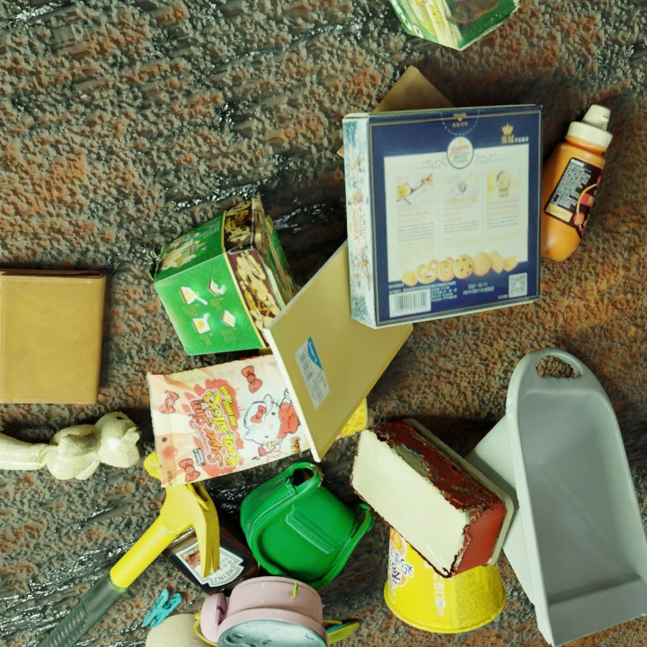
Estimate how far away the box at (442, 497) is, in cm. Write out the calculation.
Edges: (362, 431), (495, 562)
Physical size ≈ 19.1 cm
Size in pixels = √((495 − 362)² + (562 − 431)²) = 187 px
Focal length ≈ 820 px
Distance = focal length × physical size / size in pixels = 820 × 19.1 / 187 = 83.8 cm
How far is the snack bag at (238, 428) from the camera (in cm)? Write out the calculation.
Edges: (155, 443), (304, 418)
Physical size ≈ 14.8 cm
Size in pixels = √((304 − 155)² + (443 − 418)²) = 151 px
Distance = focal length × physical size / size in pixels = 820 × 14.8 / 151 = 80.4 cm
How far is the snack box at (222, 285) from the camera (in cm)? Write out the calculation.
Edges: (199, 225), (261, 348)
Physical size ≈ 12.4 cm
Size in pixels = √((261 − 199)² + (348 − 225)²) = 138 px
Distance = focal length × physical size / size in pixels = 820 × 12.4 / 138 = 73.7 cm
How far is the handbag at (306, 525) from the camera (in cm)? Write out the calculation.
Edges: (254, 488), (347, 562)
Physical size ≈ 12.9 cm
Size in pixels = √((347 − 254)² + (562 − 488)²) = 119 px
Distance = focal length × physical size / size in pixels = 820 × 12.9 / 119 = 88.9 cm
